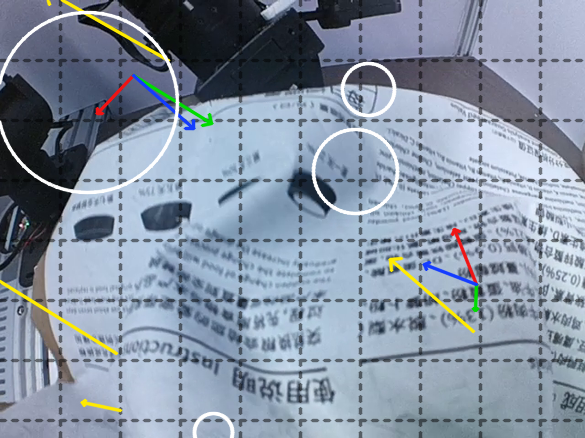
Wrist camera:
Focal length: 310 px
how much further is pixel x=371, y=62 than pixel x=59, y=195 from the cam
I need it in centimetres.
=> 19.9 centimeters
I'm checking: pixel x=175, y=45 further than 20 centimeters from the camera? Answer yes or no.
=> No
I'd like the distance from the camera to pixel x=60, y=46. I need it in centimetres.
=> 31.4 centimeters
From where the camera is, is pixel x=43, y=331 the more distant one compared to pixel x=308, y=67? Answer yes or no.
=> No
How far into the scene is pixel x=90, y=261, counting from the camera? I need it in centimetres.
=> 8.6 centimeters
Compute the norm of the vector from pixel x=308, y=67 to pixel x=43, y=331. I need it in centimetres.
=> 17.0 centimeters
